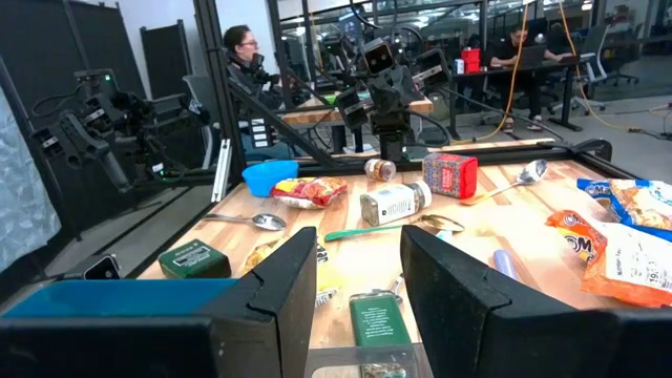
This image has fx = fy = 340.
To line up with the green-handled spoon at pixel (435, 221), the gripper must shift right.
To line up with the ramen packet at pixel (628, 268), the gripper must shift right.
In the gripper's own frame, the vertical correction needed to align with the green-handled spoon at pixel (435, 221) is 16.1 centimeters down.
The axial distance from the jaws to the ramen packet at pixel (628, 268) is 15.4 centimeters.
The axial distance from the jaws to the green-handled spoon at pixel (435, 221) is 34.4 centimeters.
